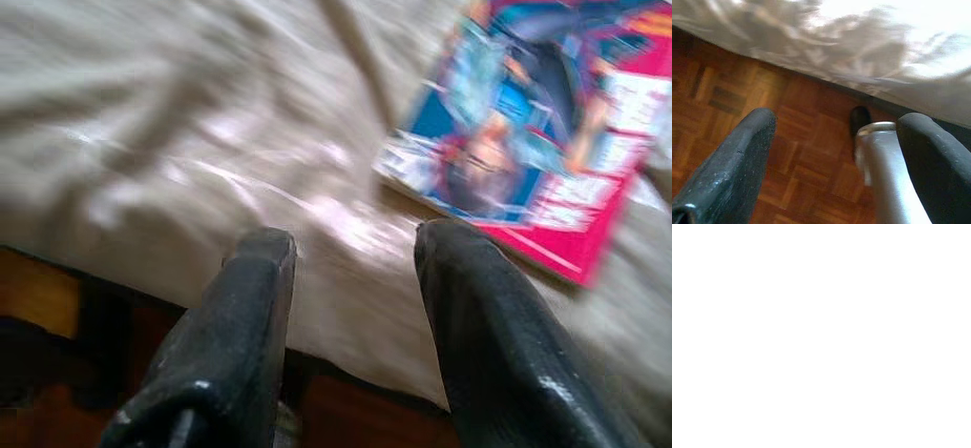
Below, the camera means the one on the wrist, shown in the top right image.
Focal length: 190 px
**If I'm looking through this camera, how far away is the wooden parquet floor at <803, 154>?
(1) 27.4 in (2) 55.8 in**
1

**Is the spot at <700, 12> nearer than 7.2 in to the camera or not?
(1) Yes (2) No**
2

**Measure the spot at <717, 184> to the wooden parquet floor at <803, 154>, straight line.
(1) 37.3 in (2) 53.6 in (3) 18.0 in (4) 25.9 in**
4

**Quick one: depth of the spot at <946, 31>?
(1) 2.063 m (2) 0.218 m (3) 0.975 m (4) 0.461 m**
2

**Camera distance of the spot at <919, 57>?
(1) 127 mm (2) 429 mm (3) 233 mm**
3

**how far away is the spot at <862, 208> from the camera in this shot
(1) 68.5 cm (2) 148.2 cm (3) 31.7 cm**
1

